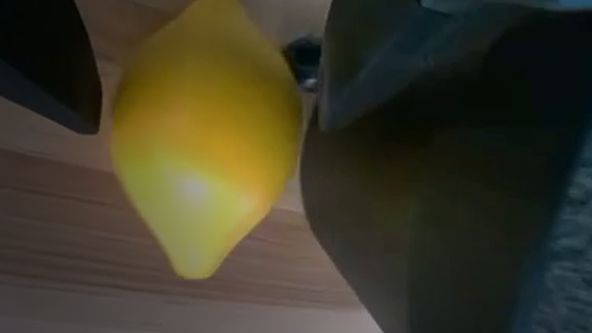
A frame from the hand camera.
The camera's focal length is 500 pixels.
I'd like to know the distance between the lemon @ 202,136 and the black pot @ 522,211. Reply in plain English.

~0.056 meters

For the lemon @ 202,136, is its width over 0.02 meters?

Yes

